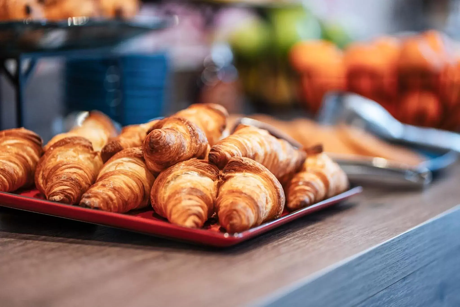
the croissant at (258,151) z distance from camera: 73 centimetres
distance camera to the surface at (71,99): 121 centimetres
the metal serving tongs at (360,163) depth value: 92 centimetres
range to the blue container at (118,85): 118 centimetres
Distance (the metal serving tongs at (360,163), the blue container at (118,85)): 43 centimetres
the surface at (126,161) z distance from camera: 72 centimetres
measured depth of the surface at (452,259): 82 centimetres
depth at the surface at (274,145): 75 centimetres
